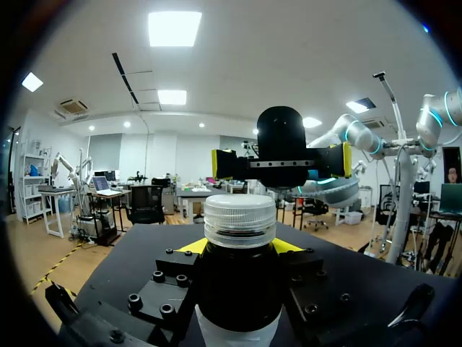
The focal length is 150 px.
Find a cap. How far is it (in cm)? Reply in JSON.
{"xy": [240, 220], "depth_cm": 7.9}
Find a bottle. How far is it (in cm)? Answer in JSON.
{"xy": [238, 289], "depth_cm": 7.2}
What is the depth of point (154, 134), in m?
4.13
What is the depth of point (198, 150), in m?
4.60
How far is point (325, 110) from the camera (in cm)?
294.9
